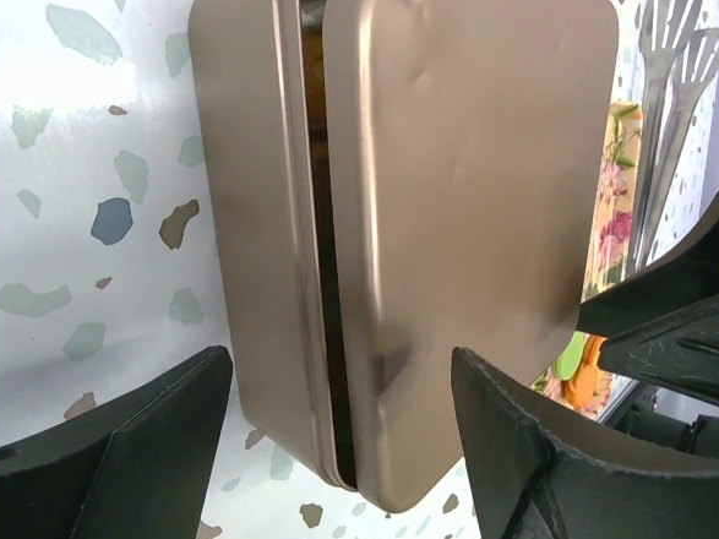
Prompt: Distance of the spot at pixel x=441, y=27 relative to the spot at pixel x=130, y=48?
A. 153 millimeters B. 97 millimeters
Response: B

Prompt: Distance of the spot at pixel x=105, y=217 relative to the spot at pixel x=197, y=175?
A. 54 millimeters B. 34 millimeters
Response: B

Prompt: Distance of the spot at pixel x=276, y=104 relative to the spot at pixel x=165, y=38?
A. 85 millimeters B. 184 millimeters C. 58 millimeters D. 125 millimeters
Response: C

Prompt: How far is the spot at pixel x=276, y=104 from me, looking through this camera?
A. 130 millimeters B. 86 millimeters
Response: A

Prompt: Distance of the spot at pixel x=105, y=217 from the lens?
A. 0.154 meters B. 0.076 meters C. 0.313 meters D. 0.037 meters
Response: A

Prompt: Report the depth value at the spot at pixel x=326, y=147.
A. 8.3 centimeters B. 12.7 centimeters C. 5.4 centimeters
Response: B

